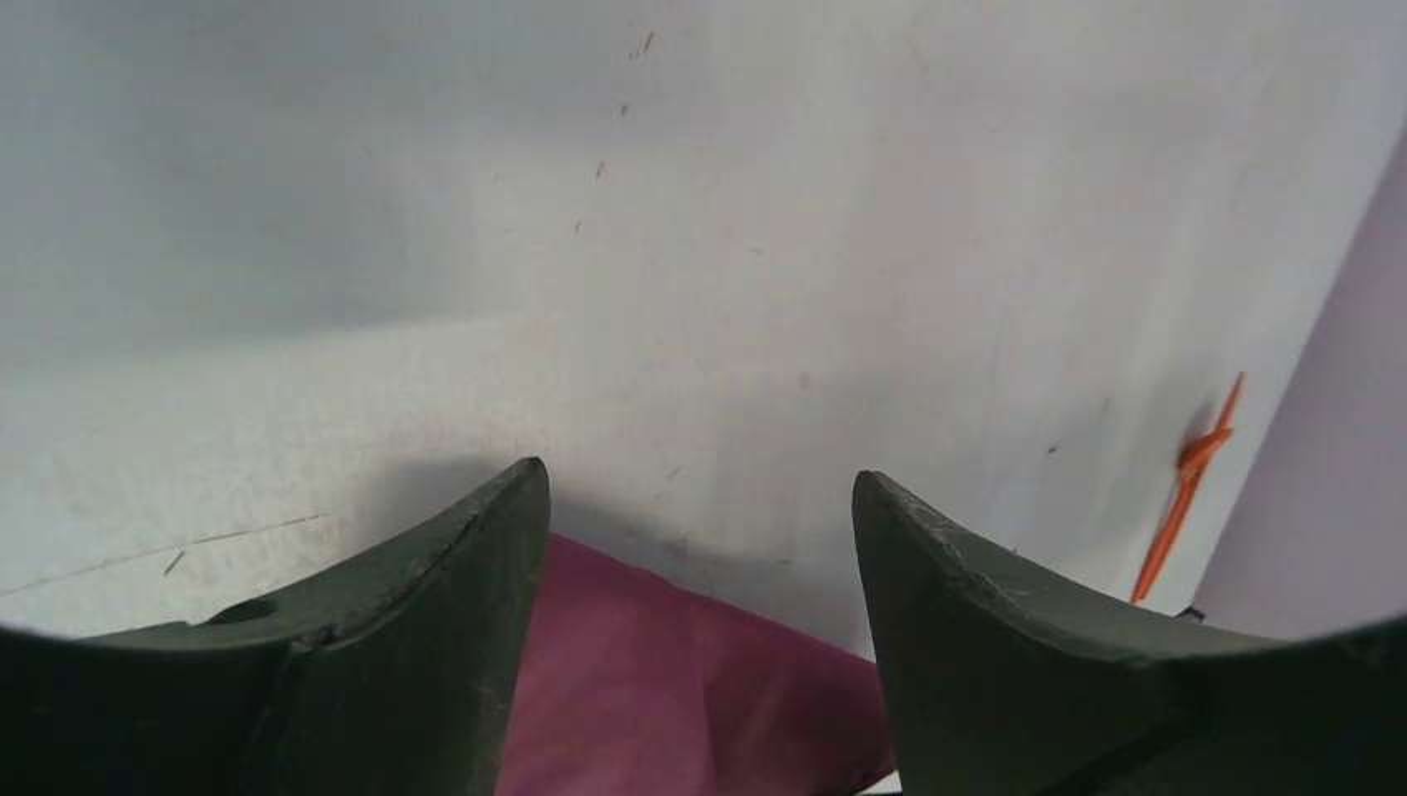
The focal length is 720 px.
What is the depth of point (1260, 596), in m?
0.673
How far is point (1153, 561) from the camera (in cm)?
54.7
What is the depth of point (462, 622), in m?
0.098
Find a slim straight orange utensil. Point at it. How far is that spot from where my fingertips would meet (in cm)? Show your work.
Where the fingertips would meet: pixel (699, 486), depth ≈ 14.9 cm
Slim straight orange utensil: pixel (1203, 446), depth ≈ 49.5 cm
Ahead = object depth - fingertip depth = 49.5 - 14.9 = 34.6 cm
Right of the fingertips ≈ 34.9 cm
Down from the fingertips ≈ 1.5 cm
Straight-line distance = √(ahead² + right² + down²) = √(34.6² + 34.9² + 1.5²) = 49.2 cm
